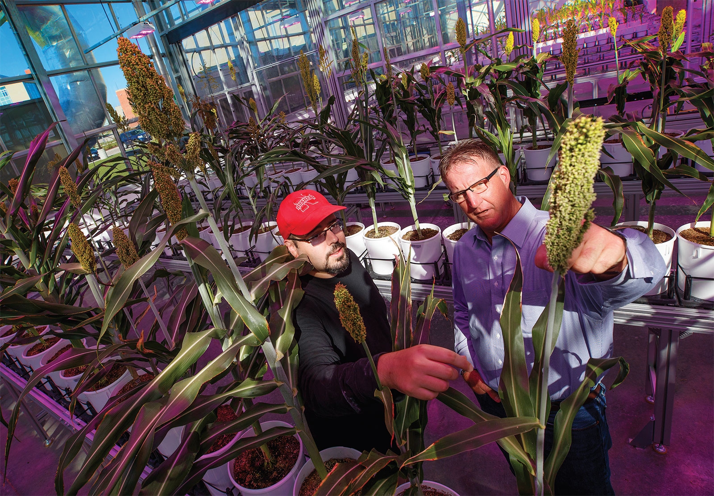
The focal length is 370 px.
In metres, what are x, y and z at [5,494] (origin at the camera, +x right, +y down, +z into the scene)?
(-2.01, 1.41, 2.11)

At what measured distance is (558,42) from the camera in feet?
12.1

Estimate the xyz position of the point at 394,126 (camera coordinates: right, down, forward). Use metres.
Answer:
(0.20, -0.64, 1.94)

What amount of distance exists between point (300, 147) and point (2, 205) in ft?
4.03

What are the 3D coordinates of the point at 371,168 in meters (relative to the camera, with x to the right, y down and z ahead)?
(0.06, -0.37, 1.70)

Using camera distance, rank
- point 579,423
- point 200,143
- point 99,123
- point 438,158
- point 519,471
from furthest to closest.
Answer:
1. point 99,123
2. point 438,158
3. point 579,423
4. point 200,143
5. point 519,471

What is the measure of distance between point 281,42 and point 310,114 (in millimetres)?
1120

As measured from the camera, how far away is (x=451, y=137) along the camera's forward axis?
399 cm

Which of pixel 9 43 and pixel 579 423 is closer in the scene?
pixel 579 423

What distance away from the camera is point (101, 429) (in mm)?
713

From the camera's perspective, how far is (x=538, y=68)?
80.4 inches

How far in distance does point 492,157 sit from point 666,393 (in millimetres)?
1167

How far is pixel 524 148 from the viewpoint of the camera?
7.26ft

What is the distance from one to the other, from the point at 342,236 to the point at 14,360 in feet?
7.64

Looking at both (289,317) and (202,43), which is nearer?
(289,317)

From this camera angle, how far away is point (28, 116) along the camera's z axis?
17.7 ft

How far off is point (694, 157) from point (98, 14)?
844 cm

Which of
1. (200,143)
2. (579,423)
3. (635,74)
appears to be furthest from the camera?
(635,74)

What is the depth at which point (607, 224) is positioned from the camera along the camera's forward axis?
112 inches

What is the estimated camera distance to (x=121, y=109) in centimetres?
666

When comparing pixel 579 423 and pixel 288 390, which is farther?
pixel 579 423

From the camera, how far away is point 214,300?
2.80 ft

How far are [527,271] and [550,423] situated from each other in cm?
43
